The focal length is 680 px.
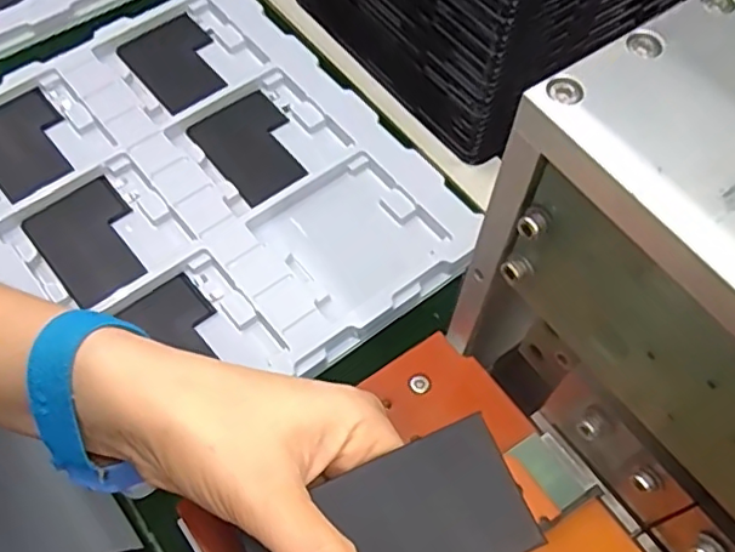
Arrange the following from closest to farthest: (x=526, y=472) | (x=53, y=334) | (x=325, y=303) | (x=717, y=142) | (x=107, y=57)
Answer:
(x=717, y=142), (x=53, y=334), (x=526, y=472), (x=325, y=303), (x=107, y=57)

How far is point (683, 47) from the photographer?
205 millimetres

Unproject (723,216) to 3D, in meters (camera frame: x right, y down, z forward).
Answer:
(0.086, -0.013, 0.173)

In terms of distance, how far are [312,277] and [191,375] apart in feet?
0.719

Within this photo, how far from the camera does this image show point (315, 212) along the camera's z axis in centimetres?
46.4

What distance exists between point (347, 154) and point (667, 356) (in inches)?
12.56

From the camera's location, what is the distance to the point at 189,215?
45.3 cm

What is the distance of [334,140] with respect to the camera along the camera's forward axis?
1.614ft

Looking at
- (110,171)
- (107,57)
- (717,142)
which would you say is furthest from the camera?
(107,57)

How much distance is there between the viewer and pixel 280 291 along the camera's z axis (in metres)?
0.425

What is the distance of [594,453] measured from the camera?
268 mm

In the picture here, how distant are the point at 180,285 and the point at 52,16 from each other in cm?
27.4

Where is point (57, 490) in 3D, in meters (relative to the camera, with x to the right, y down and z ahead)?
(-0.573, 0.398, 1.186)

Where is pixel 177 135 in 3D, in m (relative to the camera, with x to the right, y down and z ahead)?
(-0.135, -0.094, 0.494)

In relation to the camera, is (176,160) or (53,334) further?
(176,160)

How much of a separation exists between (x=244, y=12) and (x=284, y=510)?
0.451 metres

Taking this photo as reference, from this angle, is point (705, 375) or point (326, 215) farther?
point (326, 215)

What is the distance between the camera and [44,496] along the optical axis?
117.7 centimetres

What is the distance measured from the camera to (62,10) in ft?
1.846

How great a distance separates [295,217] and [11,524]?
3.382 ft

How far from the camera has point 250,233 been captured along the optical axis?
0.448 meters

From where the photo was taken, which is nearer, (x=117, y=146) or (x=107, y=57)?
(x=117, y=146)

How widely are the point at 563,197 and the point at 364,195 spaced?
275mm
